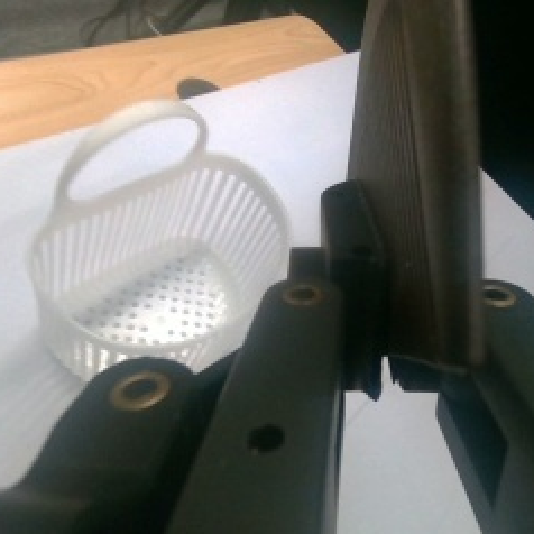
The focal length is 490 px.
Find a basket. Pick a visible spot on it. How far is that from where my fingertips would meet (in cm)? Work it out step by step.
Where the fingertips would meet: at (360, 248), depth ≈ 10.8 cm
Basket: at (158, 256), depth ≈ 33.5 cm
Forward = object depth − fingertip depth = 33.5 − 10.8 = 22.7 cm
Right of the fingertips ≈ -12.9 cm
Down from the fingertips ≈ -0.4 cm
Straight-line distance = √(forward² + right² + down²) = √(22.7² + (-12.9)² + (-0.4)²) = 26.1 cm
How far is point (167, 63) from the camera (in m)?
0.476
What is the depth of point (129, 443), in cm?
5.5
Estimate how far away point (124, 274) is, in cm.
31.9
